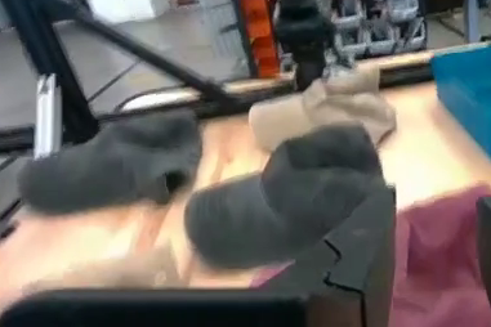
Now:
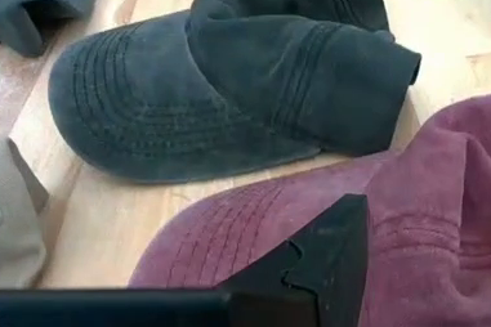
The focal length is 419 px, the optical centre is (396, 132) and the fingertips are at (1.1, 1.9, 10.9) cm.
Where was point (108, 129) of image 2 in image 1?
[217, 237]
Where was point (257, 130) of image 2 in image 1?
[301, 234]
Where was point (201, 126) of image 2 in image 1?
[270, 233]
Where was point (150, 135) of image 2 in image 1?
[240, 239]
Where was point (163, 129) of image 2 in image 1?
[248, 235]
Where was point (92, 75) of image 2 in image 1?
[208, 209]
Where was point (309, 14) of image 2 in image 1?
[332, 168]
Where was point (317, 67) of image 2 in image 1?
[336, 197]
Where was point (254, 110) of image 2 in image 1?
[300, 222]
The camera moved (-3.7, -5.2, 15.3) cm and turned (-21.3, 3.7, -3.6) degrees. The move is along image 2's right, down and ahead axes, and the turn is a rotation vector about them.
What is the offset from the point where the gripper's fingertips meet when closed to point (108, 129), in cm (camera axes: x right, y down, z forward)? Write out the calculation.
In image 1: (217, 237)
Lens distortion: small
Corrected for the turn = (217, 237) rotated by (21.3, -3.7, 3.6) degrees = (186, 67)
Disparity in x = 186 − 108 = 78 px
Pixels from centre = 186 − 396 = -210 px
Depth = (focal length × move right − pixels from centre × move ahead) / disparity = (419 × (-3.7) − (-210) × 15.3) / 78 = (-1550.3 − (-3213)) / 78 = 1662.7 / 78 = 21.3 cm
Right of the camera ≈ -14.8 cm
Down from the camera ≈ -0.1 cm
From the fingertips = (right, down, depth) − fingertips = (-14.8, -0.1, 21.3) − (1.1, 1.9, 10.9) = (-15.9, -2.0, 10.4) cm
Between the fingers? no
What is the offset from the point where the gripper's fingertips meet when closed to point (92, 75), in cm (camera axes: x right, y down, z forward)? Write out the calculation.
In image 1: (208, 209)
Lens distortion: small
Corrected for the turn = (208, 209) rotated by (21.3, -3.7, 3.6) degrees = (173, 38)
Disparity in x = 173 − 92 = 81 px
Pixels from centre = 173 − 396 = -223 px
Depth = (focal length × move right − pixels from centre × move ahead) / disparity = (419 × (-3.7) − (-223) × 15.3) / 81 = (-1550.3 − (-3411.9)) / 81 = 1861.6 / 81 = 23.0 cm
Right of the camera ≈ -16.9 cm
Down from the camera ≈ -3.2 cm
From the fingertips = (right, down, depth) − fingertips = (-16.9, -3.2, 23.0) − (1.1, 1.9, 10.9) = (-18.0, -5.1, 12.1) cm
Between the fingers? no
